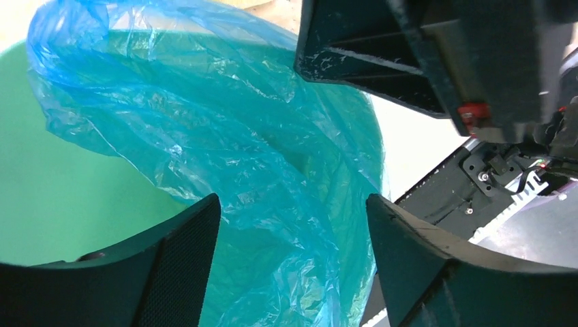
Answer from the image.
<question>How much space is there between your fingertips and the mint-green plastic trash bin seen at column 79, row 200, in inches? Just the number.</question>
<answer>6</answer>
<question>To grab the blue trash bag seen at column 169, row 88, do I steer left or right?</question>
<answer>left</answer>
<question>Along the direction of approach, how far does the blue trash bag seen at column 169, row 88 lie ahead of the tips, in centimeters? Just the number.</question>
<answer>3</answer>
